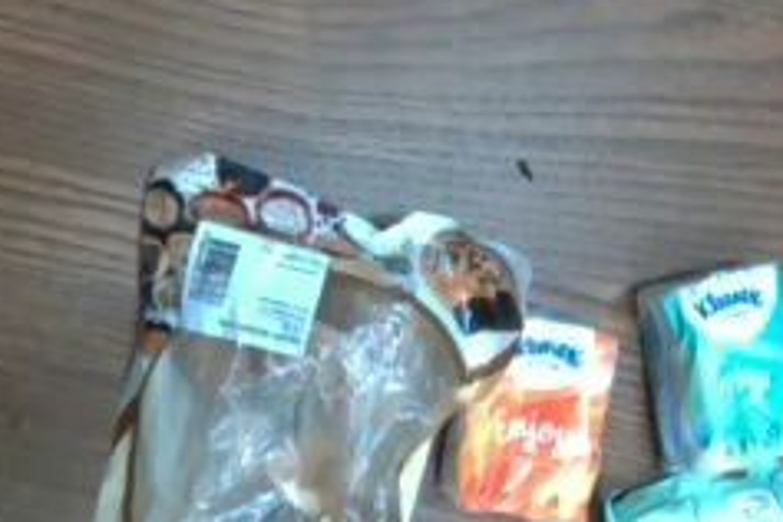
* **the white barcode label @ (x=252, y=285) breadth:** 5 cm
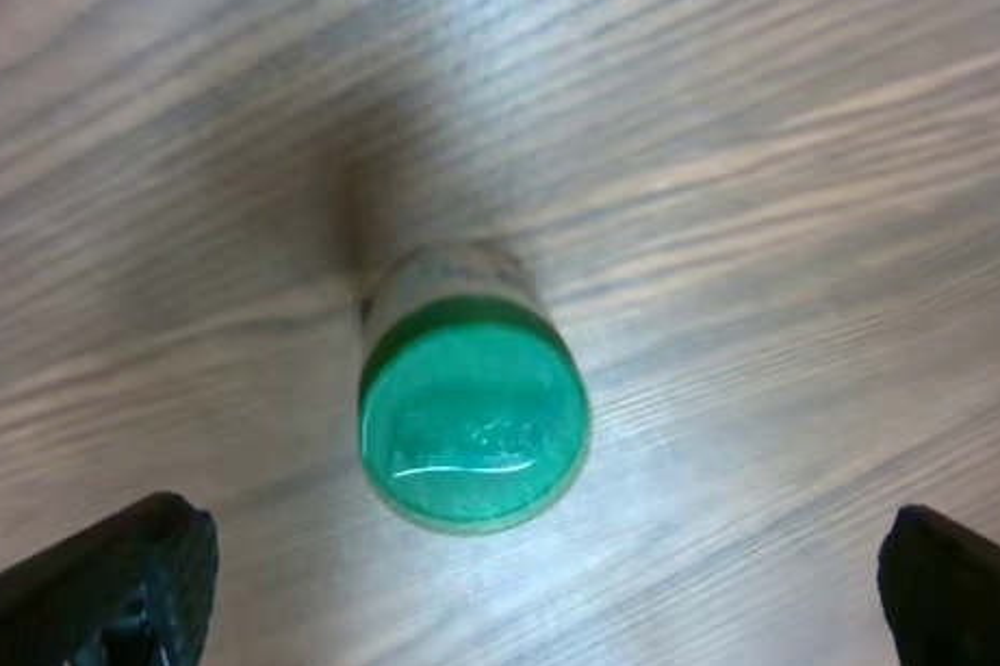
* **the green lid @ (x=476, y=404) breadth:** 6 cm
